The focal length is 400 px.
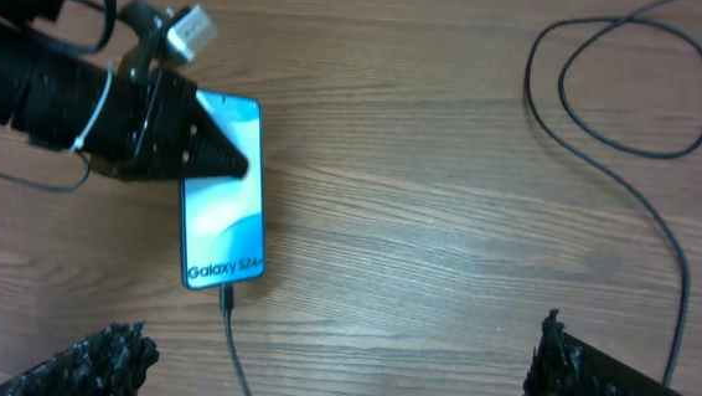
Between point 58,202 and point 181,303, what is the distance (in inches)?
8.36

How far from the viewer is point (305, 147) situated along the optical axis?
0.47 metres

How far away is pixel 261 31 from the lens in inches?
21.07

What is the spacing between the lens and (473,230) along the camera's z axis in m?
0.43

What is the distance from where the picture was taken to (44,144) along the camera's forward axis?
0.783 feet

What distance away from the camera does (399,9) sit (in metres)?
0.53

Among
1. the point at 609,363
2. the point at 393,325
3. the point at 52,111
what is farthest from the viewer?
the point at 393,325

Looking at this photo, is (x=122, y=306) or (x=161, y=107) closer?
(x=161, y=107)

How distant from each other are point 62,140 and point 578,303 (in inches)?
17.61

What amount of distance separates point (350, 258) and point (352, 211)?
52 mm

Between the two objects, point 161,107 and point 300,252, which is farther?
point 300,252

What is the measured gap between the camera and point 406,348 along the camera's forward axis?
1.297 ft

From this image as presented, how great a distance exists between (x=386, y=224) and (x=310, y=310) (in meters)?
0.12

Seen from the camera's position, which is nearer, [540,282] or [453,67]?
[540,282]

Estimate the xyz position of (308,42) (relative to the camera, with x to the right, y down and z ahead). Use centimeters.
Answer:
(-5.6, -20.1, 52.2)

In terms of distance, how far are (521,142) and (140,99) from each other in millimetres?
380

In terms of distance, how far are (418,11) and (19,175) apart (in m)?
0.55

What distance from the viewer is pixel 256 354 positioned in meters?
0.41

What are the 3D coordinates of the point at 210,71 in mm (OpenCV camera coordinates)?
(-184, -166, 522)

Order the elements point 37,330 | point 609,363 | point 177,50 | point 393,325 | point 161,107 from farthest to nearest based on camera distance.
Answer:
1. point 37,330
2. point 393,325
3. point 177,50
4. point 161,107
5. point 609,363

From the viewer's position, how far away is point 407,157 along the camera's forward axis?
1.504ft

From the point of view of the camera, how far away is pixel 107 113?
24.1cm

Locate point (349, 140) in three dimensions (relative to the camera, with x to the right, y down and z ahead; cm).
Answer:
(-0.2, -6.7, 47.2)
